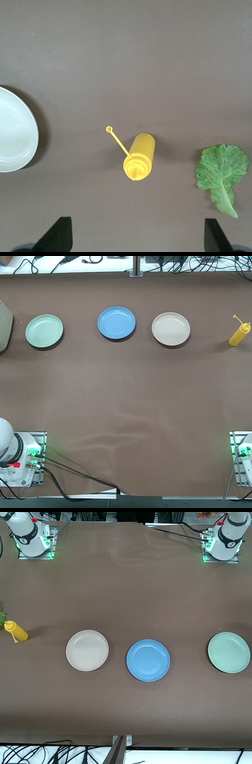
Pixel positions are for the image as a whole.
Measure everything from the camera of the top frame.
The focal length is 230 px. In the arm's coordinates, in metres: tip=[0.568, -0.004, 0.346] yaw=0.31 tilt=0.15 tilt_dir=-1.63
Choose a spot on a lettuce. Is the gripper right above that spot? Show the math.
Lettuce: pixel (222, 173)
Going straight down, the gripper lands at: (157, 128)
Error right in the image ≈ 0.142 m
Error up in the image ≈ -0.096 m
Image right, in the arm's axes = (cos(yaw), sin(yaw)) = (cos(0.31), sin(0.31)) = (0.952, 0.305)
Image up, in the arm's axes = (-sin(yaw), cos(yaw)) = (-0.305, 0.952)
Move = error right · image right + error up · image up = 0.142 · (0.952, 0.305) + (-0.096) · (-0.305, 0.952) = (0.164, -0.048) m
New position = tip + move = (0.568, -0.004) + (0.164, -0.048) = (0.732, -0.052) m
Length of the move = √(0.164² + (-0.048)²) = 0.171 m
Lined up (within 0.02 m)? 0.171 ≥ 0.02, so no
